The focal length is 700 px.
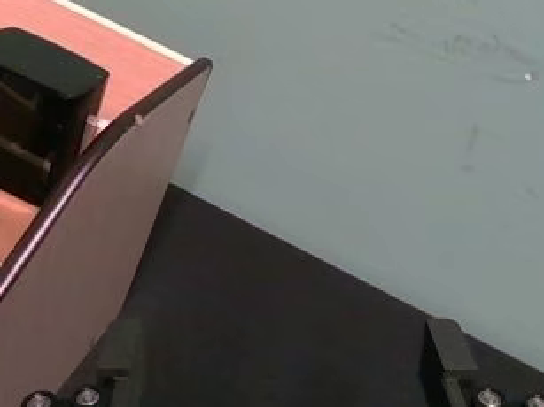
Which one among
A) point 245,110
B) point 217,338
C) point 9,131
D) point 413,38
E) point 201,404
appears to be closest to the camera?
point 9,131

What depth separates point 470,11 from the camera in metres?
0.362

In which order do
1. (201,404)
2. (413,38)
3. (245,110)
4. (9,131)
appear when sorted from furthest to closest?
(245,110) > (413,38) > (201,404) > (9,131)

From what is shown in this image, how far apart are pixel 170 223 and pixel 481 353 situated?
19.6 cm

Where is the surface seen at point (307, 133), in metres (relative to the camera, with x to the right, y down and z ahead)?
(0.021, -0.043, 0.419)

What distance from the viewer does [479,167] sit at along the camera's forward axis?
1.312ft

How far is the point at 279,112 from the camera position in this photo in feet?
1.372

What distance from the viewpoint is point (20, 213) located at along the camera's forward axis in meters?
0.214

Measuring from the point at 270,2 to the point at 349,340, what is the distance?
0.193m

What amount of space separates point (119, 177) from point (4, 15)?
0.105 metres

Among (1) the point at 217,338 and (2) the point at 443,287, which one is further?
(2) the point at 443,287

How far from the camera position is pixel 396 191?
16.56 inches

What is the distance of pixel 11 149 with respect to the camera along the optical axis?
0.204 metres

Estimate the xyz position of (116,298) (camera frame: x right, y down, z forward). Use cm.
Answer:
(-7.0, 4.2, 31.6)

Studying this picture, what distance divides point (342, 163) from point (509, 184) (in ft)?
0.313

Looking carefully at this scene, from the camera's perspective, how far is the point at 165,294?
36.4 cm

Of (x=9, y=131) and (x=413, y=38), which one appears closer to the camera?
(x=9, y=131)

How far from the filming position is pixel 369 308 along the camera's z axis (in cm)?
41.7

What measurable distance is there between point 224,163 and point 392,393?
0.170 m

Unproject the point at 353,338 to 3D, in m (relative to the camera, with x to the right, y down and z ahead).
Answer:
(0.044, 0.072, 0.391)

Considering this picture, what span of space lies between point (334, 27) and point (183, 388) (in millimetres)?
206

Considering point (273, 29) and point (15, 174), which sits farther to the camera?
point (273, 29)

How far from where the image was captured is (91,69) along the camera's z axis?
0.208 m
